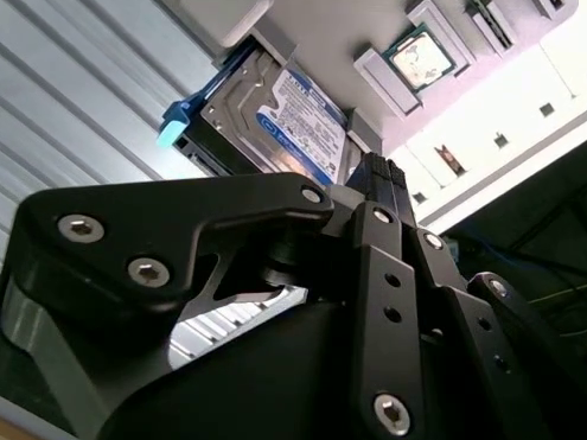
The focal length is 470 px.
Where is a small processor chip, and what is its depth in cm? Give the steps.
Position in the image: (418, 57)
Opposite edges: (404, 39), (435, 81)
Apparent size = √((435 - 404)² + (81 - 39)²) = 52 px
True size ≈ 3.6 cm
Distance from the camera = focal length · true size / apparent size = 470 · 3.6 / 52 = 32.5 cm
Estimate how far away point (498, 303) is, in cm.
11.2
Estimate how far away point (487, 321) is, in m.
0.097
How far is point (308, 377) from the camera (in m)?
0.073
